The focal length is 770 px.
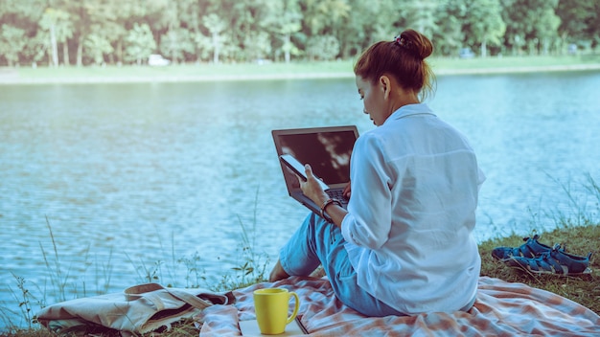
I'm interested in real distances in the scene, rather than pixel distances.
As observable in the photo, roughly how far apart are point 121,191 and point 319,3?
1354 inches

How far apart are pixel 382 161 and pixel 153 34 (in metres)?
41.5

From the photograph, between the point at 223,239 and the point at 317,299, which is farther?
the point at 223,239

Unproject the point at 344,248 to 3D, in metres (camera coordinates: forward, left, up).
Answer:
(2.14, -0.12, -0.22)

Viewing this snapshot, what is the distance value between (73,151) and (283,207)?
715 cm

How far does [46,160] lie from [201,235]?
22.5ft

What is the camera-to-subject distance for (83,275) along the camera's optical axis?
5.66 metres

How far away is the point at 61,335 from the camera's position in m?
2.24

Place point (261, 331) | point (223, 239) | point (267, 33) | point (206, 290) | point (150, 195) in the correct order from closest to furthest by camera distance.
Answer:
point (261, 331), point (206, 290), point (223, 239), point (150, 195), point (267, 33)

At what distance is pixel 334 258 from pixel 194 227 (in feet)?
18.1

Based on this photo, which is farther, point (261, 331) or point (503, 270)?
point (503, 270)

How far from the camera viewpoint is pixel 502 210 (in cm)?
740

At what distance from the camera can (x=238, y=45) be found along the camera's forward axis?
139 feet

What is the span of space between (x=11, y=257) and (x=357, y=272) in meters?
5.26

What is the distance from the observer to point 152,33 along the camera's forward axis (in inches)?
1640

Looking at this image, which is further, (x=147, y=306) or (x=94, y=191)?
(x=94, y=191)

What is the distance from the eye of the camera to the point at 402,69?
184 centimetres

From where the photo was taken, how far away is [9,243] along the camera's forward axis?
7152mm

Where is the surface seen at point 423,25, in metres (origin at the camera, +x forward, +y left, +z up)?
(41.34, -6.58, 7.65)

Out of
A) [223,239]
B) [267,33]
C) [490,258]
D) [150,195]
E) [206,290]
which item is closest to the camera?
[206,290]

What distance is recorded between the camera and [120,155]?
1346 centimetres

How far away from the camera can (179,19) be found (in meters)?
41.3

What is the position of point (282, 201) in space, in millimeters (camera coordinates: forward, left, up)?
(8758, 201, -374)
